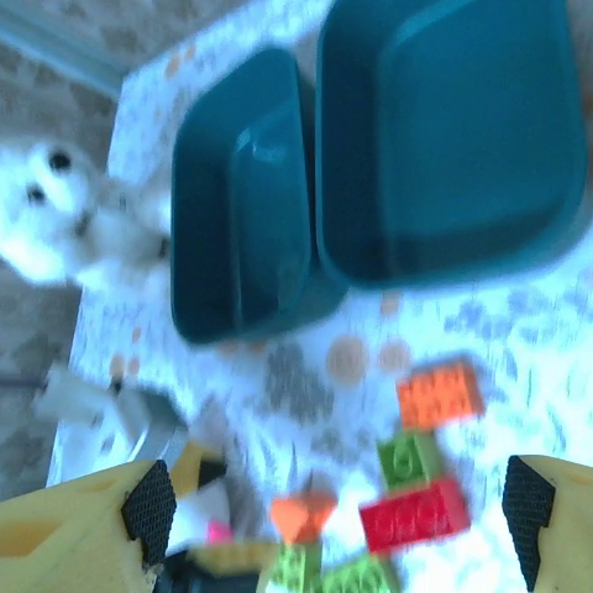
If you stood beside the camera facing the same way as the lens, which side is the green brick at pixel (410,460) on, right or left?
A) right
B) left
A
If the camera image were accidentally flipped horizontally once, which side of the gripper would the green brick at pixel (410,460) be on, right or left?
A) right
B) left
B
